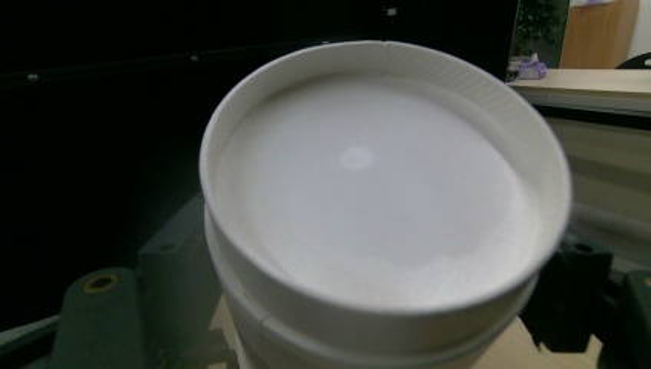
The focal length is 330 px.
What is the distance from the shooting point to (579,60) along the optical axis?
10.413ft

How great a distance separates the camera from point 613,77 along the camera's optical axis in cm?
147.2

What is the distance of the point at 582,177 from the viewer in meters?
1.43

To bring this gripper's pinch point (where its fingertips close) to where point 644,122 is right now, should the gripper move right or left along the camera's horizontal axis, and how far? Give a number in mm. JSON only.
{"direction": "right", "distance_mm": 883}

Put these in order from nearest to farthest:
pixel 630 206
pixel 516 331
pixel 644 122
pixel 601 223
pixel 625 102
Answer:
pixel 516 331 → pixel 644 122 → pixel 625 102 → pixel 630 206 → pixel 601 223

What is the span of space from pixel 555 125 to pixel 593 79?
0.29 m

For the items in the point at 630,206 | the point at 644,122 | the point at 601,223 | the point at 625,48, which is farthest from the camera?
the point at 625,48

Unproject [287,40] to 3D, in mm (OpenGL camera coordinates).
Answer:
(-148, 571, -1328)

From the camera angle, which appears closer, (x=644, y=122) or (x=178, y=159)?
(x=644, y=122)

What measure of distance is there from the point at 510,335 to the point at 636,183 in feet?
4.18

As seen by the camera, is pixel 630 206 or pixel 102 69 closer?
pixel 102 69

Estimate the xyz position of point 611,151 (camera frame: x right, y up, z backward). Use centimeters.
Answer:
(113.4, 12.9, -130.9)

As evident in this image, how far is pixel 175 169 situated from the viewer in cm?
124.9

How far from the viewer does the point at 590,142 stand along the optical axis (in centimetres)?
136.2

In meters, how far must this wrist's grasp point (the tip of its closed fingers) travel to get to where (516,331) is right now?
0.46

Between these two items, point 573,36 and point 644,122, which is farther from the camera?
point 573,36

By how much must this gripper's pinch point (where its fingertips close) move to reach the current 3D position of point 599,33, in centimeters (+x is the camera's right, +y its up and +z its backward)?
(247.6, 137.2, -288.8)

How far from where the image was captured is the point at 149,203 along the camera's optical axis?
1234mm

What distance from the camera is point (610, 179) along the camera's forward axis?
4.389 ft

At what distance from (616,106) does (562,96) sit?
0.33 m

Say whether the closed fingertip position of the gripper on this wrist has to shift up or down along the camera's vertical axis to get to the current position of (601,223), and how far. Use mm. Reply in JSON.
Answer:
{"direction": "down", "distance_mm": 191}

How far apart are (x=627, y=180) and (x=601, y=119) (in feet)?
1.58

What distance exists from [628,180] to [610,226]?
45.4cm

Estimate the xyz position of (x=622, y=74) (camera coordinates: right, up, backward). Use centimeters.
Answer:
(136.9, 50.3, -152.6)

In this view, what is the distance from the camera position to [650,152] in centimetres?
121.3

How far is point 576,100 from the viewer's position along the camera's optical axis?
48.32 inches

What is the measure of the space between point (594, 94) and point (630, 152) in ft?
0.84
